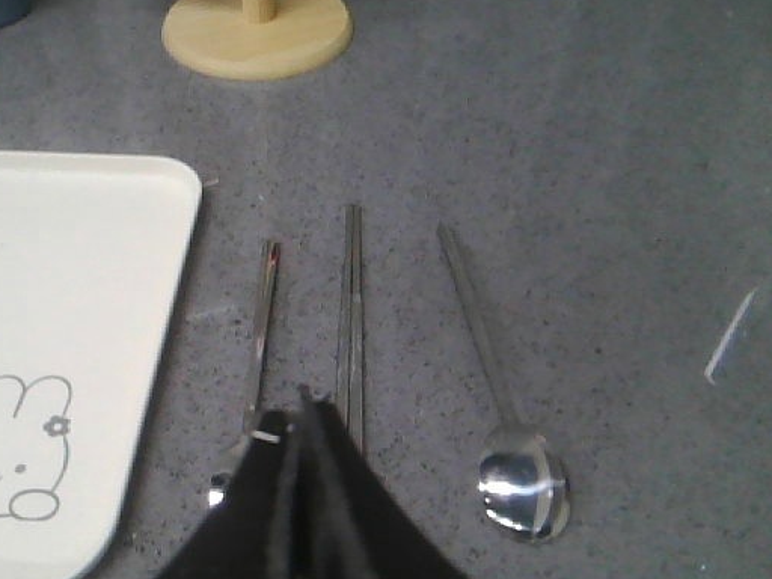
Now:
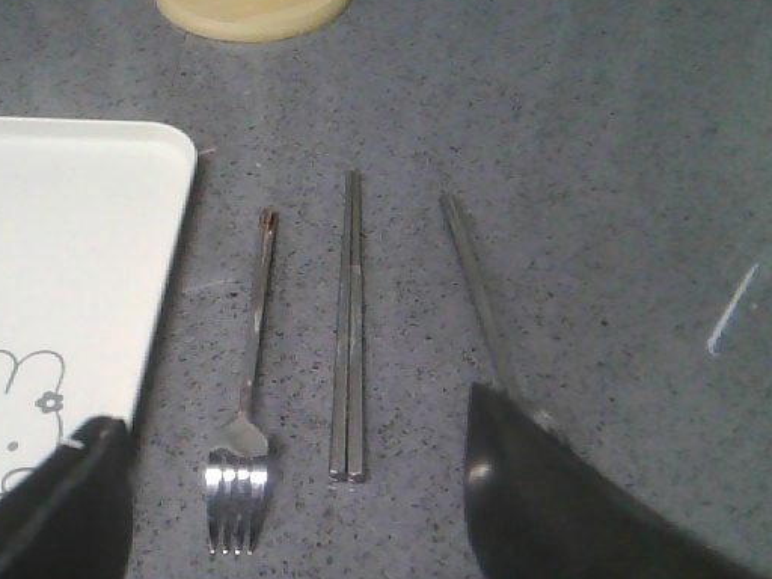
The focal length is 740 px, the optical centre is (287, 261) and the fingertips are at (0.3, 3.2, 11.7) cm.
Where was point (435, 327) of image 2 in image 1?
[433, 354]
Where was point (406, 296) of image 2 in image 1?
[405, 324]
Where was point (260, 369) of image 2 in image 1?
[262, 394]
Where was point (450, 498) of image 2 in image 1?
[448, 520]
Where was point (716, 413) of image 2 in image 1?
[708, 439]
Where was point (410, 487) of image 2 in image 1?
[409, 509]
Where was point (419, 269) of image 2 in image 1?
[418, 297]
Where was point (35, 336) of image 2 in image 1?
[43, 362]
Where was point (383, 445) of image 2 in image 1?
[383, 468]
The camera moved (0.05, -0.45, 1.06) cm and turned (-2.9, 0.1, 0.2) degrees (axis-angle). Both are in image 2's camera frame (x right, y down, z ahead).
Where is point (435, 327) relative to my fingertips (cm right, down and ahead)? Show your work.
In image 1: (433, 354)
Lens distortion: small
With the camera's turn undone = (433, 354) rotated by (2.9, -0.1, -0.2) degrees = (431, 316)
Shift in y = 316 - 327 = -11 px
Pixels from centre = 316 - 261 = 55 px
Depth = (focal length · move down - pixels from centre · move ahead) / shift = (740 · (-0.45) - 55 · 1.06) / (-11) = (-333 - 58.3) / (-11) = -391.3 / (-11) = 35.6 cm
Right of the camera = (x - centre x) · depth / focal length = (435 - 287) · 35.6 / 740 = 7.1 cm
Down from the camera = (y - centre y) · depth / focal length = (327 - 261) · 35.6 / 740 = 3.2 cm
From the fingertips = (right, down, depth) - fingertips = (7.1, 3.2, 35.6) - (0.3, 3.2, 11.7) = (6.8, 0.0, 23.9) cm
Would closing now pinch that exact spot? no
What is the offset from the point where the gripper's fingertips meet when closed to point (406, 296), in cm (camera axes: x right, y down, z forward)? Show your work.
In image 1: (405, 324)
Lens distortion: small
With the camera's turn undone = (405, 324) rotated by (2.9, -0.1, -0.2) degrees = (403, 286)
Shift in y = 286 - 296 = -10 px
Pixels from centre = 286 - 261 = 25 px
Depth = (focal length · move down - pixels from centre · move ahead) / shift = (740 · (-0.45) - 25 · 1.06) / (-10) = (-333 - 26.5) / (-10) = -359.5 / (-10) = 36.0 cm
Right of the camera = (x - centre x) · depth / focal length = (406 - 287) · 36.0 / 740 = 5.8 cm
Down from the camera = (y - centre y) · depth / focal length = (296 - 261) · 36.0 / 740 = 1.7 cm
From the fingertips = (right, down, depth) - fingertips = (5.8, 1.7, 36.0) - (0.3, 3.2, 11.7) = (5.5, -1.5, 24.3) cm
Would closing now pinch that exact spot? no
